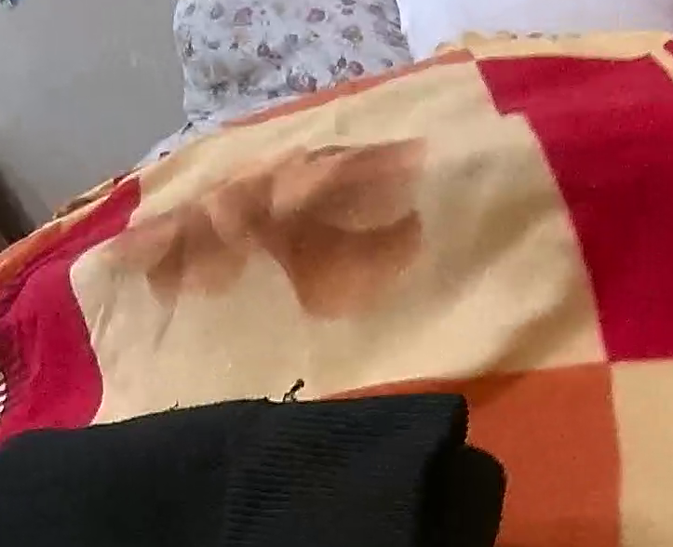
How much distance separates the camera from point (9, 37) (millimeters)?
About 1305 mm
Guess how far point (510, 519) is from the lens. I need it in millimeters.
About 145 mm
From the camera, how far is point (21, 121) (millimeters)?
About 1453 mm
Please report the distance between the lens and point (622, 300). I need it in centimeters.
About 17.8 cm
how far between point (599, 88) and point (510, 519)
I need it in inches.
About 11.1 in
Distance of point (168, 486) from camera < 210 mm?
Yes
